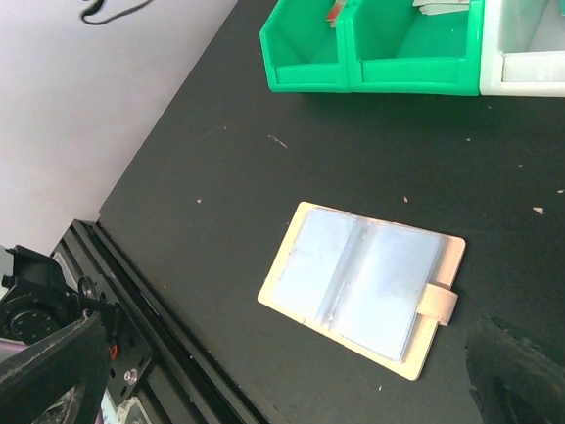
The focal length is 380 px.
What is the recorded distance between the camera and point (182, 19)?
0.708m

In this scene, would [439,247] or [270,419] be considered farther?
[270,419]

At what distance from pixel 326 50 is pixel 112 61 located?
40.5 cm

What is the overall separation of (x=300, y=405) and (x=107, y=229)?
0.451 meters

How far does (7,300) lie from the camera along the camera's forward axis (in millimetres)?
344

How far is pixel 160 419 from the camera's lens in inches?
14.47

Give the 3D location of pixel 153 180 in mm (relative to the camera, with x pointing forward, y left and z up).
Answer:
(592, 201, 49)

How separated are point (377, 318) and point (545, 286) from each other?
109 millimetres

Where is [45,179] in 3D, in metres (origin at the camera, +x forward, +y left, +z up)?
(0.654, 0.412, 0.056)

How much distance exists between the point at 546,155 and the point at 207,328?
1.080 feet

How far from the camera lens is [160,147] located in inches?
24.73

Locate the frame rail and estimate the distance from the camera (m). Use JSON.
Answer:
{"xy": [154, 360], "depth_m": 0.403}

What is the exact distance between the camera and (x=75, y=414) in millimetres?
82

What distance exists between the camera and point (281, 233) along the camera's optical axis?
0.386 m

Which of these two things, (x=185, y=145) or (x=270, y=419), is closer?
(x=270, y=419)

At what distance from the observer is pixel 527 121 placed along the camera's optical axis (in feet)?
0.940

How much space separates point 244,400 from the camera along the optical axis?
1.077ft

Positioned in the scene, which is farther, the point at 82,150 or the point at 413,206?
the point at 82,150
